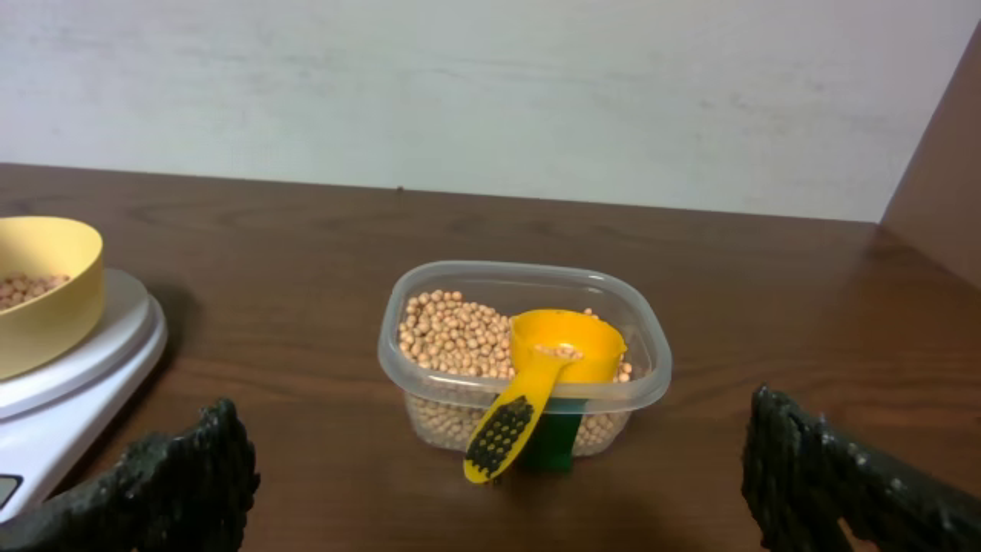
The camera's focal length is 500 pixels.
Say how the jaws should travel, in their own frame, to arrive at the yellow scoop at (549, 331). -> right: 3.8 centimeters, down: 9.1 centimeters and forward: 19.6 centimeters
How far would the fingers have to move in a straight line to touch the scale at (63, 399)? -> roughly 28.7 centimeters
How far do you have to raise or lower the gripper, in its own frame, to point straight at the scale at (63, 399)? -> down: 10.2 centimeters
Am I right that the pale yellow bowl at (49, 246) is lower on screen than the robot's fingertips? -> no
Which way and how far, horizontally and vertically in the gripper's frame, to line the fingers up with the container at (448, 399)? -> left: 1.9 centimeters and down: 8.2 centimeters
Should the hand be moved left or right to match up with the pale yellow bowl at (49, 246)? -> left
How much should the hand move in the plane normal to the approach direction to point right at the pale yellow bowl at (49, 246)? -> left: 27.4 centimeters and down: 4.1 centimeters
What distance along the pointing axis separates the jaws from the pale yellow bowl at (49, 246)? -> roughly 21.4 centimeters
